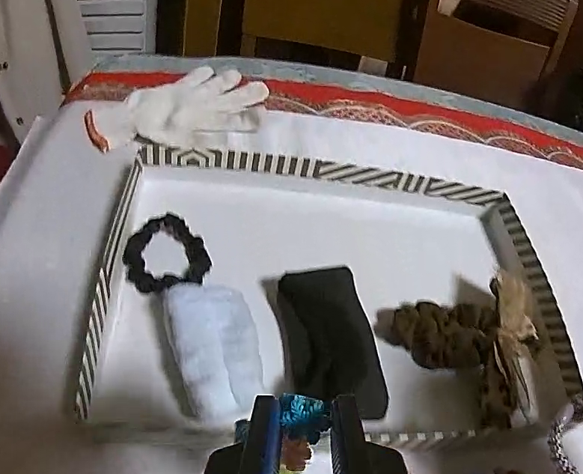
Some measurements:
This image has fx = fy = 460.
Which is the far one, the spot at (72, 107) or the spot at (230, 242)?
The spot at (72, 107) is further.

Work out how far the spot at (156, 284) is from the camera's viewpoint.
Its depth is about 30.4cm.

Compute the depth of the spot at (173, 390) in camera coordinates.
26.2cm, roughly.

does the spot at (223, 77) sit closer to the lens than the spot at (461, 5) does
yes

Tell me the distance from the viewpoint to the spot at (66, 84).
Somewhere near 84.7cm.

